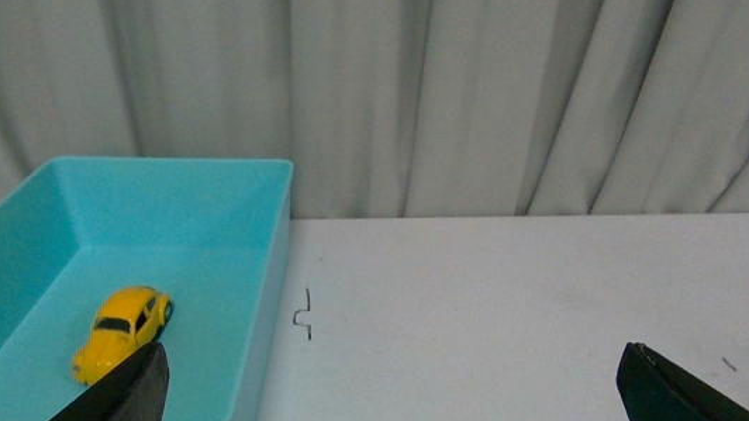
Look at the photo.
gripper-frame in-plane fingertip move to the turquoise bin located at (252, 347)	5.6 cm left, 15.8 cm down
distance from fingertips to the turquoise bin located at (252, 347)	24.3 cm
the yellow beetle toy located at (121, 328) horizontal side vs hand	left
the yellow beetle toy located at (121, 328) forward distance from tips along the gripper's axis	24.4 cm
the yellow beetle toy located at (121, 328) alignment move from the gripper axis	16.4 cm left, 20.0 cm down
